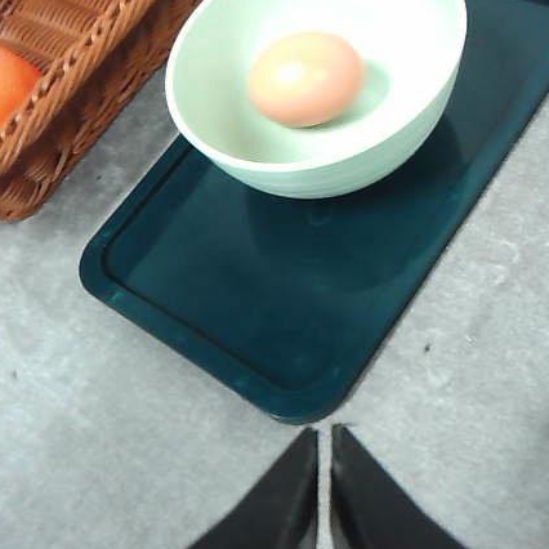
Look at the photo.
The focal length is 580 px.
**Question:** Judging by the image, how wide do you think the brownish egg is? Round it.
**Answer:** About 6 centimetres.

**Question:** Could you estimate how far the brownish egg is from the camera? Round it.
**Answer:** It's roughly 27 centimetres from the lens.

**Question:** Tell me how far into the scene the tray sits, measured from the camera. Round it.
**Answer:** The tray sits about 27 centimetres away.

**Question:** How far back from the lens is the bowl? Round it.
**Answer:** The depth is 28 centimetres.

